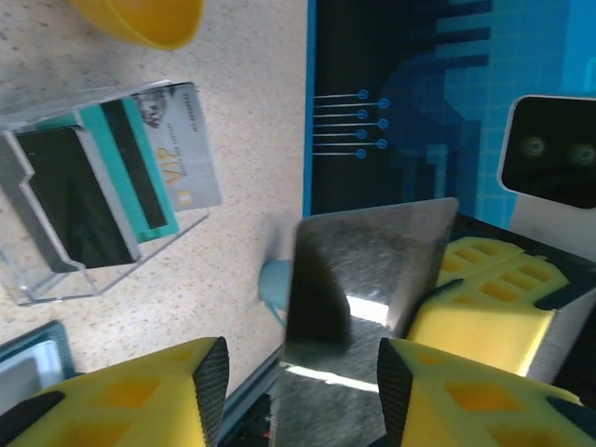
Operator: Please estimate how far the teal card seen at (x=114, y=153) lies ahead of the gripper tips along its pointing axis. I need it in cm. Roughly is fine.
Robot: 14
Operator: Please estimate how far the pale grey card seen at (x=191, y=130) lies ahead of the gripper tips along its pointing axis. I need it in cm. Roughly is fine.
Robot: 18
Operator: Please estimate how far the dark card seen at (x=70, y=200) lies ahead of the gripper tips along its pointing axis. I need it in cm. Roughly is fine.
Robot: 11
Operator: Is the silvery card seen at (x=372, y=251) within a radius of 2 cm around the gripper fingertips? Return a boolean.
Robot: false
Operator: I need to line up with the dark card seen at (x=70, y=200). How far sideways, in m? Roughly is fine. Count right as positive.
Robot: -0.13
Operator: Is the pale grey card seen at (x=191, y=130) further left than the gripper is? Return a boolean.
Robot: true
